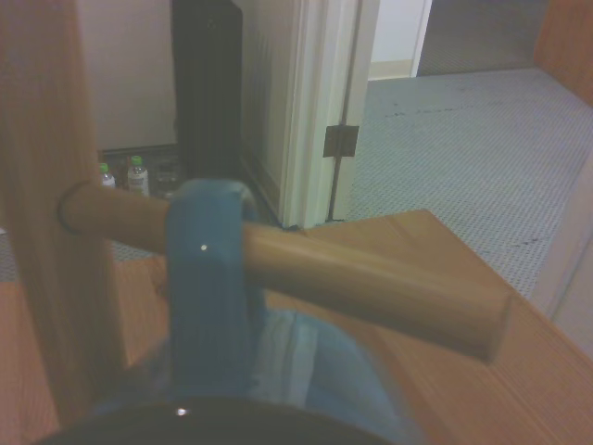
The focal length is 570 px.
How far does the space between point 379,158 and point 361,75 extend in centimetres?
75.3

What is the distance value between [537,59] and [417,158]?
63.84 inches

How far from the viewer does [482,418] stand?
35.2 cm

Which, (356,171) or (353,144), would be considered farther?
(356,171)

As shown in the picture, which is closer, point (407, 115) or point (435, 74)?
point (407, 115)

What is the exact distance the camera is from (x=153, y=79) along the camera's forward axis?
214.2cm

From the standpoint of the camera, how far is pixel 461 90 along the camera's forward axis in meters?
3.096

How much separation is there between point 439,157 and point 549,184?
0.445 m

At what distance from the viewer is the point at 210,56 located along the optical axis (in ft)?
5.680

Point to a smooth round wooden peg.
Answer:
(371, 288)

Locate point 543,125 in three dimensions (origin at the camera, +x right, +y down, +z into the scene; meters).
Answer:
(1.203, -0.485, 2.785)

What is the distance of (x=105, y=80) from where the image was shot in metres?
2.082

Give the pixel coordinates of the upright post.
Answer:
(52, 203)

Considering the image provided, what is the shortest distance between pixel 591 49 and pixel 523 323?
3151 mm

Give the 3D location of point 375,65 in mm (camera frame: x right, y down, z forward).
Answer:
(435, -863, 3076)

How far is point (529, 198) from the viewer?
2201mm

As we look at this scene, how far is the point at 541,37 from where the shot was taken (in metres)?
3.470

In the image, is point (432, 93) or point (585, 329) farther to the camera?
point (432, 93)

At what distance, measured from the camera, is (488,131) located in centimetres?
268.8

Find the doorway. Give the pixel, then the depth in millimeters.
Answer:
(445,120), 2756 millimeters
